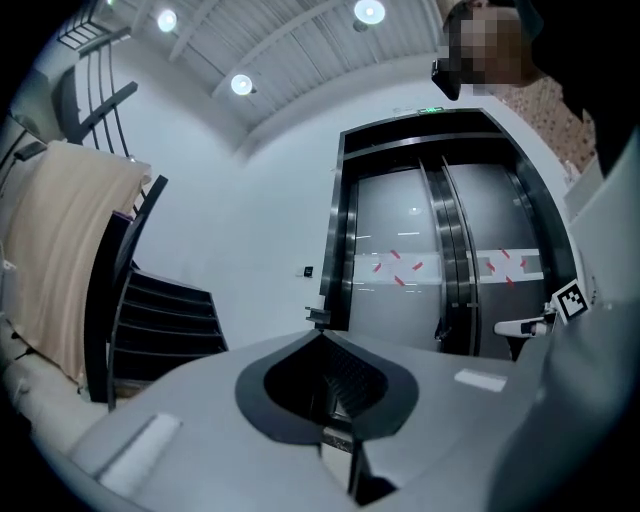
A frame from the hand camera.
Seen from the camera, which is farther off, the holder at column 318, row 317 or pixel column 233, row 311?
pixel column 233, row 311

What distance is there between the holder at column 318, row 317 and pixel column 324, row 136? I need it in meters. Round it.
2.6 m

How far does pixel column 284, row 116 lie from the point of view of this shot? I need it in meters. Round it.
3.3 m

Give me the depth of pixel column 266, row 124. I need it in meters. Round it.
3.5 m

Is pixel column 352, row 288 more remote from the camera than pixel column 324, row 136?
no

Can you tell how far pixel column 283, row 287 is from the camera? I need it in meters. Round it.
1.4 m

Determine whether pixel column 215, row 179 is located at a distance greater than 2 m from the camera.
yes

